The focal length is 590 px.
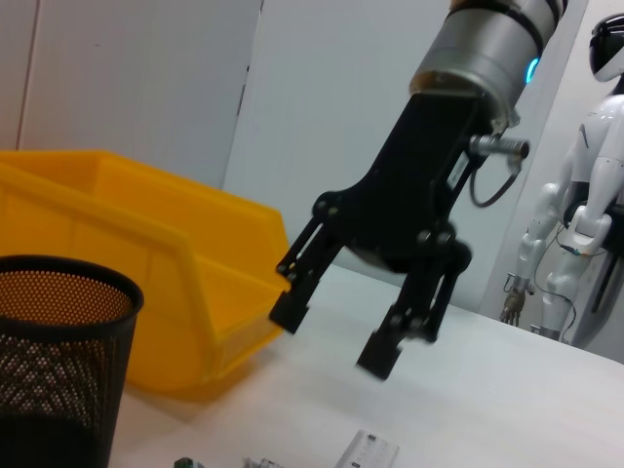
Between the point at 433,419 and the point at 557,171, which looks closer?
the point at 433,419

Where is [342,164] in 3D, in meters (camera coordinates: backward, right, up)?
(-0.809, 0.050, 0.098)

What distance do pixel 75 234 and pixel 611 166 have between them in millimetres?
1720

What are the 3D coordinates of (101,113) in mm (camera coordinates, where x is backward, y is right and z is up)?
(-568, -193, 117)

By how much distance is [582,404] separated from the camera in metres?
0.578

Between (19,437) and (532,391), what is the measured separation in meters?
0.472

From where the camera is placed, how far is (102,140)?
22.92 inches

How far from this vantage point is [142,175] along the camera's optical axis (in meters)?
0.519

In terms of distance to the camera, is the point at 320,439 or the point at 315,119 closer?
the point at 320,439

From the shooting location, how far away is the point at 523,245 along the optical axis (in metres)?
2.332

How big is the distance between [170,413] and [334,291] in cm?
35.1

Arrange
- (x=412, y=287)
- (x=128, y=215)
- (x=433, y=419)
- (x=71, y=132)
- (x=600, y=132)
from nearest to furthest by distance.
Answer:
(x=412, y=287)
(x=128, y=215)
(x=433, y=419)
(x=71, y=132)
(x=600, y=132)

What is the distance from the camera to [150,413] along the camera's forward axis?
1.260ft

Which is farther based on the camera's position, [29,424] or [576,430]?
[576,430]

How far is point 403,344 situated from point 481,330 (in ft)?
0.501

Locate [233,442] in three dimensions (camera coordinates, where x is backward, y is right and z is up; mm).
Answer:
(-378, -46, -130)

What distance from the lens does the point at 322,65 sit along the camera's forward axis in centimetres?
79.7

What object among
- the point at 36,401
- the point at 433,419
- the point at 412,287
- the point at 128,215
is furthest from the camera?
the point at 433,419

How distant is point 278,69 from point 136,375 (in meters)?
0.529

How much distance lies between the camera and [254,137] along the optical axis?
0.839m

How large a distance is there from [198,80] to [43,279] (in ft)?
1.483

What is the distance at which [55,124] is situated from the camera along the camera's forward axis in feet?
1.691

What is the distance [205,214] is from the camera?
0.501 metres
